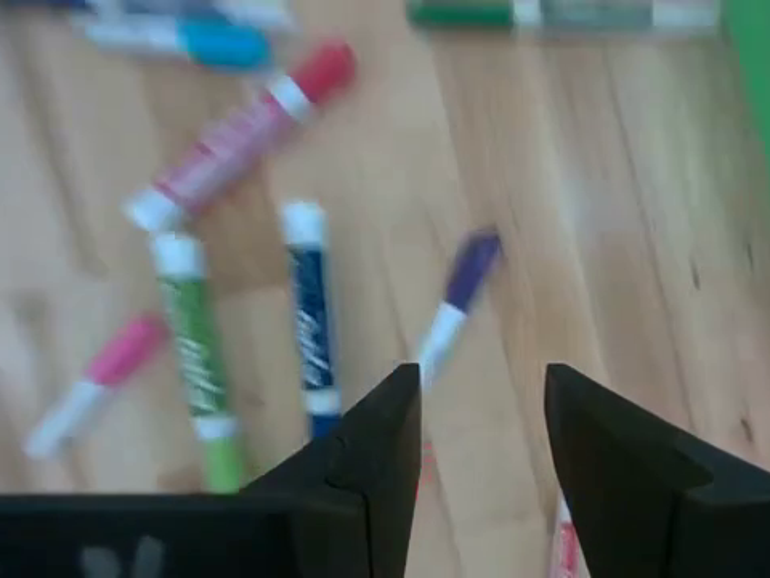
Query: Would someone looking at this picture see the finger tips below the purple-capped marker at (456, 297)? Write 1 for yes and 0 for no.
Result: 1
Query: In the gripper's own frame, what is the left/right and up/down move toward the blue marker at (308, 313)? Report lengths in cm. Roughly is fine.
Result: 6 cm to the left and 3 cm down
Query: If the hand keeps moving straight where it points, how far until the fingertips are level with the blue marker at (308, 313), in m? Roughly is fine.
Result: approx. 0.11 m
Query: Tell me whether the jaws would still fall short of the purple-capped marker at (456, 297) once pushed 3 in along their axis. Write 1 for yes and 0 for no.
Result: 1
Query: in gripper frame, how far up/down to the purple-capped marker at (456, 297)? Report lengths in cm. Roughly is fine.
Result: 3 cm down
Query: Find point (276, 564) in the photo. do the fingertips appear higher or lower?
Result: higher
